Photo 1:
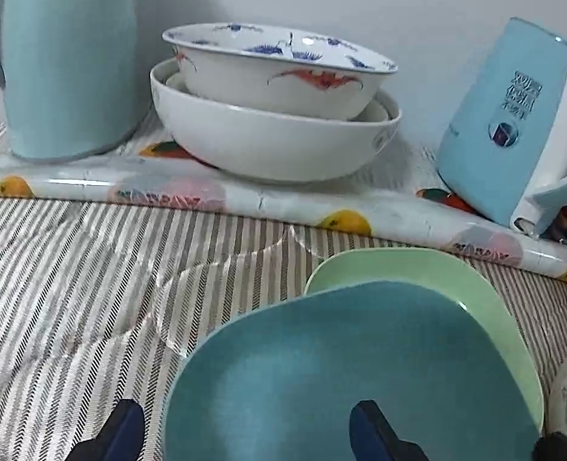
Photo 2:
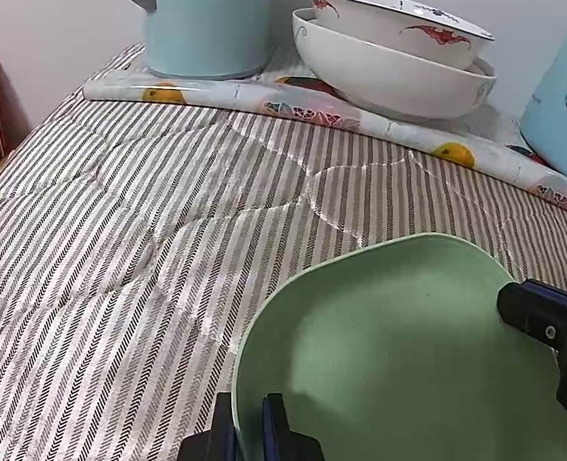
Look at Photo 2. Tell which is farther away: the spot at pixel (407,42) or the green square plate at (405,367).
spot at pixel (407,42)

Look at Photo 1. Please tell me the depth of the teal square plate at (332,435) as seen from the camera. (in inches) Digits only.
5.0

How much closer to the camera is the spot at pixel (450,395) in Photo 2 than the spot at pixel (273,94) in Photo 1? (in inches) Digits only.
3.1

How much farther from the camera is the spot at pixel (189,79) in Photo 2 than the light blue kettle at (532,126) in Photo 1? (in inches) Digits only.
2.7

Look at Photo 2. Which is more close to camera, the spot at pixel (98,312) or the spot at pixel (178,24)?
spot at pixel (98,312)

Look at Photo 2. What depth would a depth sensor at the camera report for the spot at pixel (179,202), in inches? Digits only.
9.0

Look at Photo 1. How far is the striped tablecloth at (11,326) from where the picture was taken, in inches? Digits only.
6.5

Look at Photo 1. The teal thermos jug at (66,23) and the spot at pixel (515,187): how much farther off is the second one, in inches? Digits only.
3.2

